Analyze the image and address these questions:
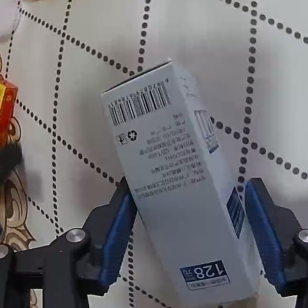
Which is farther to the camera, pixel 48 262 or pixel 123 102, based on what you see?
pixel 123 102

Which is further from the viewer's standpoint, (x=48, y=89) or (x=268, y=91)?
(x=48, y=89)

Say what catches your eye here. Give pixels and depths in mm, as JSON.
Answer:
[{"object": "white-grey carton", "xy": [179, 180], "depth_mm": 102}]

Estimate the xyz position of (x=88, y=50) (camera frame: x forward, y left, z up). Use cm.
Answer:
(14.9, 4.1, 5.9)

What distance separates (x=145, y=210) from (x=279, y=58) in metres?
0.092

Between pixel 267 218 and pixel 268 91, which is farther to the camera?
pixel 268 91

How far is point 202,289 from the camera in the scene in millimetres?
105

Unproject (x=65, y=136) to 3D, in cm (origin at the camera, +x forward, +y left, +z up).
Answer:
(16.3, 5.6, 1.0)

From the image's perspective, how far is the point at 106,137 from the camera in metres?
0.150

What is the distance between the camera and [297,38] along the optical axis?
107 millimetres

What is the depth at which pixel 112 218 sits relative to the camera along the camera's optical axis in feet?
0.310

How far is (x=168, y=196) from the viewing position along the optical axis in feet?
0.343

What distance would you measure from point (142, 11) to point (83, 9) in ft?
0.137

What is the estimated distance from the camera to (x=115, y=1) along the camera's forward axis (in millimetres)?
137

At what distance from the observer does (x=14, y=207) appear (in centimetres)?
19.6

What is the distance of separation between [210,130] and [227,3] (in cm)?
6.5

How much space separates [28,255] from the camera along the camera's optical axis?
0.078 meters
